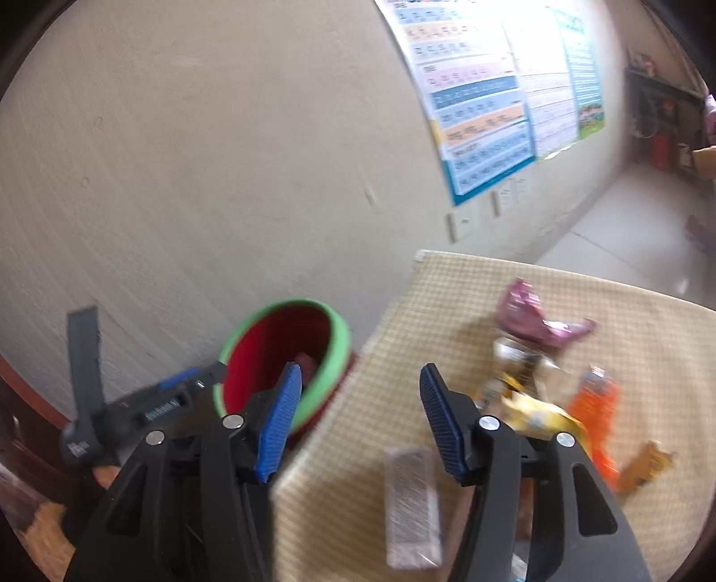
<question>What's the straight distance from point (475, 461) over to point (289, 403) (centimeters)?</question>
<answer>Around 7.2 centimeters, point to point.</answer>
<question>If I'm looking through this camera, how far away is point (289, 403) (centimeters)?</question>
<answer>Around 10.2 centimeters.</answer>
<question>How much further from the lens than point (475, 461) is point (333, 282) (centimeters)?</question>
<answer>Looks like 53.4 centimeters.</answer>
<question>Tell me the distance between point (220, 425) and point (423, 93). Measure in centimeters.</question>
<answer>About 62.0 centimeters apart.</answer>
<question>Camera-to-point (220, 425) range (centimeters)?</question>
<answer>I'd estimate 7.1 centimeters.</answer>
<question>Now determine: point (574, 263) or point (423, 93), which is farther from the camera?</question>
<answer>That would be point (574, 263).</answer>
